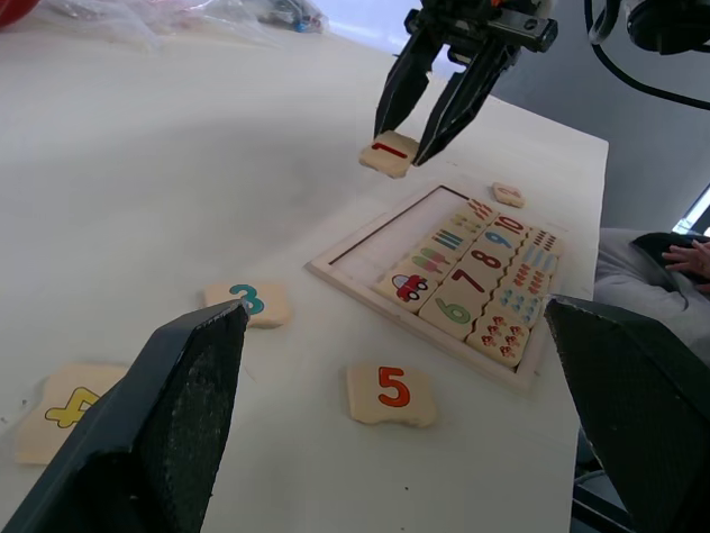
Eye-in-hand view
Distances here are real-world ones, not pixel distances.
dist point [453, 407] to point [556, 462]?
Answer:
5 centimetres
I'd like the distance from the camera to point [453, 407].
Answer:
19 centimetres
hey which is further back, point [515, 283] or point [205, 477]
Answer:
point [515, 283]
From the camera, how far is point [346, 209]?
Answer:
31 centimetres
What's the camera depth reading for point [493, 318]?
Answer:
24 centimetres
How far is point [556, 462] from where the picture was taken?
Answer:
18 centimetres
Please compute the straight-line distance between point [205, 477] and point [346, 209].
Answer:
25 centimetres
What is the distance between the camera and point [576, 133]?
Answer:
75 centimetres
